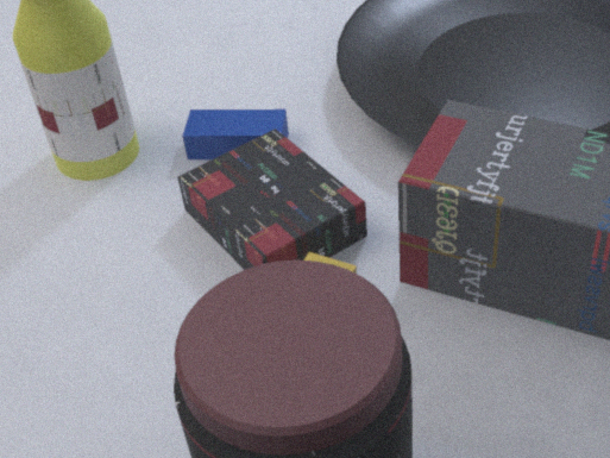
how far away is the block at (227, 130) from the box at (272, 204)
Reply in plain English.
Approximately 8.7 centimetres.
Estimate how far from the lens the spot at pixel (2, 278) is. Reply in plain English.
It's roughly 53.5 centimetres from the lens.
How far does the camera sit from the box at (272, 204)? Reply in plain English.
About 52.1 centimetres.
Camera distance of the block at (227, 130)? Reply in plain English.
58.8 centimetres or so.
